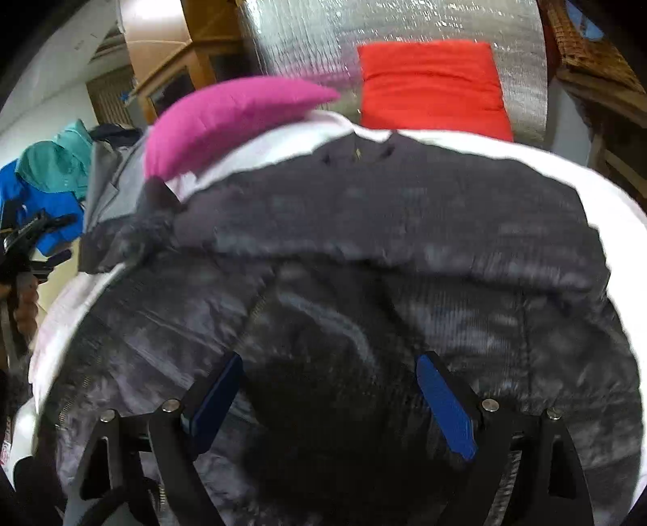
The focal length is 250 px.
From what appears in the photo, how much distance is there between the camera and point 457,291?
0.126 metres

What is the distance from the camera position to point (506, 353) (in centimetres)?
9.3

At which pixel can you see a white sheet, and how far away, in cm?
[464,141], 35.0 cm

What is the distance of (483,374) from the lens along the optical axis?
3.56 inches

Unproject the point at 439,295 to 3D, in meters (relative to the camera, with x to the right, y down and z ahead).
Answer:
(0.062, 0.006, 0.127)

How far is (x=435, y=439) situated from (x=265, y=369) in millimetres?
87

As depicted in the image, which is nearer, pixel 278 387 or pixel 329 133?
pixel 278 387

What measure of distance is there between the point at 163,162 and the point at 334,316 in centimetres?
40.0

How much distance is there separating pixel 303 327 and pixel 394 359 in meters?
0.051

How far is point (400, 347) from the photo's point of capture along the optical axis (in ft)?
0.368

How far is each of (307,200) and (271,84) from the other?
285mm

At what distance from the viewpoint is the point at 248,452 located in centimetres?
8.8

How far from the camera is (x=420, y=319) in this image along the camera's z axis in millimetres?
120

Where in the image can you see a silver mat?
[307,41]

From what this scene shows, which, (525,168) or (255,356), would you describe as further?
(525,168)

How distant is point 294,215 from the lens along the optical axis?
22.6 centimetres

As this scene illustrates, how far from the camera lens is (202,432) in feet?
0.214

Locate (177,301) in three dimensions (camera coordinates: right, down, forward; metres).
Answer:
(-0.121, 0.015, 0.177)

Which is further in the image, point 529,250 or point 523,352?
point 529,250
